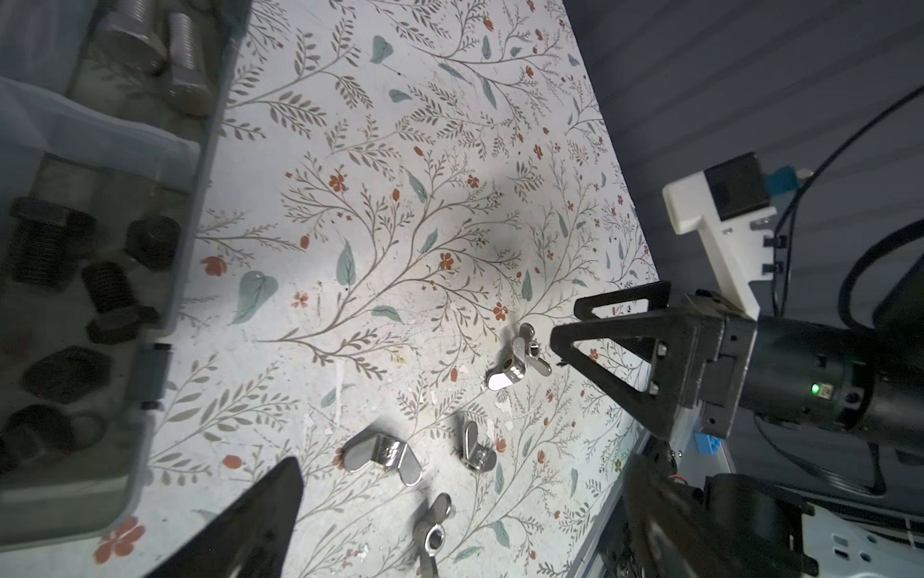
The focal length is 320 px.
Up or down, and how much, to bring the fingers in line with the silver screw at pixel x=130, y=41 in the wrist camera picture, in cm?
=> up by 11.9
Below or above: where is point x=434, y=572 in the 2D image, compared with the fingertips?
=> below
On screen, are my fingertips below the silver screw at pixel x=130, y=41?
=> yes
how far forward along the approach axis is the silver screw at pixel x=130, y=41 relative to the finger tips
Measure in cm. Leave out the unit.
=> 14.2
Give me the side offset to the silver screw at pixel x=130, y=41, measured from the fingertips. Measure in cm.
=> left by 16.8
